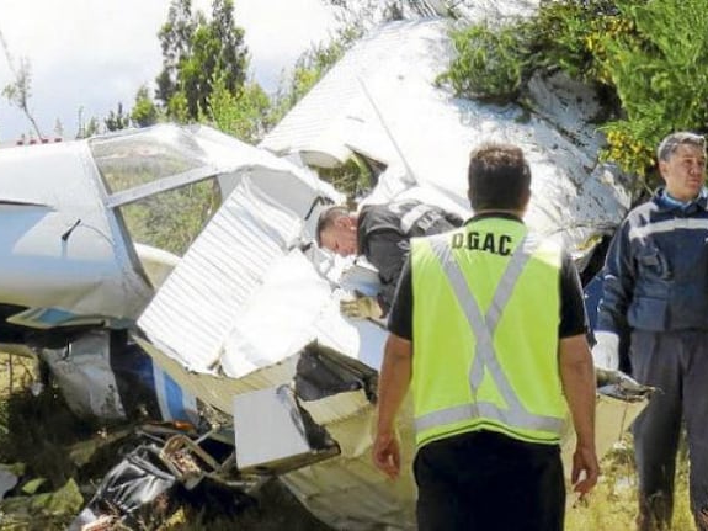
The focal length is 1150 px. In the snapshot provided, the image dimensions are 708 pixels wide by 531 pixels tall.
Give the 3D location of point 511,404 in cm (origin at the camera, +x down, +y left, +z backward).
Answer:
(36, -41, -296)

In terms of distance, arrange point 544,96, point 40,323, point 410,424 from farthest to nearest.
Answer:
point 544,96 → point 40,323 → point 410,424

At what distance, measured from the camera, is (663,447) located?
4.78 meters

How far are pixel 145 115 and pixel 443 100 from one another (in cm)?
1839

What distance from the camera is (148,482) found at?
210 inches

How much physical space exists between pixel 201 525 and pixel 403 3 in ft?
19.7

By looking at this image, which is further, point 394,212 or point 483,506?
point 394,212

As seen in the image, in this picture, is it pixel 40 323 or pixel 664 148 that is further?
pixel 40 323

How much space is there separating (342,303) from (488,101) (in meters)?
4.14

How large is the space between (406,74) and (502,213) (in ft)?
19.4

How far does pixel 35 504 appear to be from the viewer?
590cm

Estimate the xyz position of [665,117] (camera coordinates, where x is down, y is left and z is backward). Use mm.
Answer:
(-843, -1777, -6503)

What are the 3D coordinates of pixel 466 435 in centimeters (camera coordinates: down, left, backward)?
(44, -29, -299)

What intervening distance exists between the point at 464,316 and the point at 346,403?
1544 mm

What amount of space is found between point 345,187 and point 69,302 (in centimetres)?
234

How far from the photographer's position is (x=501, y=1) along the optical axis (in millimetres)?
8830

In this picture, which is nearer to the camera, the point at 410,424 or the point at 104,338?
the point at 410,424

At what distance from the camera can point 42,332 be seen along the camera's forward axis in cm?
672

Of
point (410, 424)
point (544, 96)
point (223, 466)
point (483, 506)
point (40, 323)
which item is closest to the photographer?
point (483, 506)

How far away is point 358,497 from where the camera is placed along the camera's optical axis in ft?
16.8

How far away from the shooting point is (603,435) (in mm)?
4714

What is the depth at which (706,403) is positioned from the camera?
458cm

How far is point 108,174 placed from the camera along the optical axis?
681 centimetres
